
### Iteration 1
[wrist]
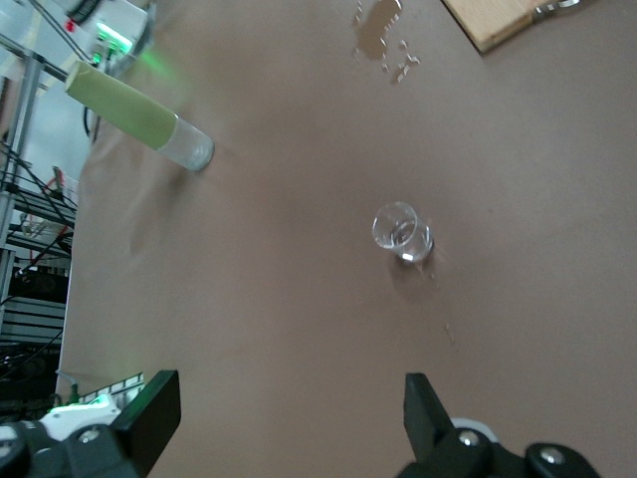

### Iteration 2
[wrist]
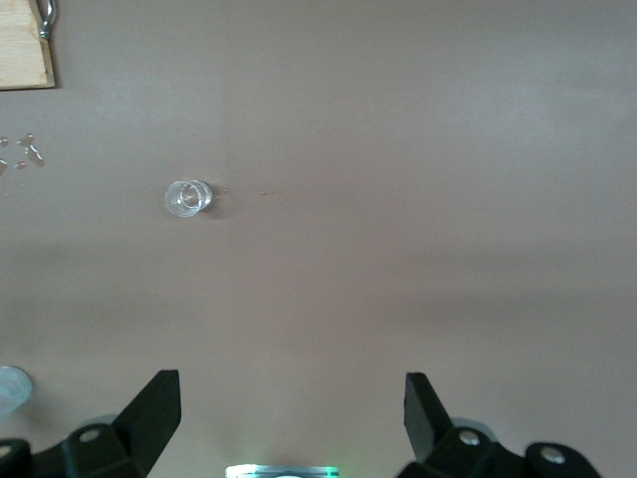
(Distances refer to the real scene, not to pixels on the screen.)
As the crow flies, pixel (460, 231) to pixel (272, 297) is 310mm.
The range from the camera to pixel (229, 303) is 616mm.
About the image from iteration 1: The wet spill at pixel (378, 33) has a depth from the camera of 563mm.
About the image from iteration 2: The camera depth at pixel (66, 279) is 608mm.
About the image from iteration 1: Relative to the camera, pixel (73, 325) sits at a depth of 784mm.
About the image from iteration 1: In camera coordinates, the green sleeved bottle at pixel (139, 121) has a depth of 593mm.
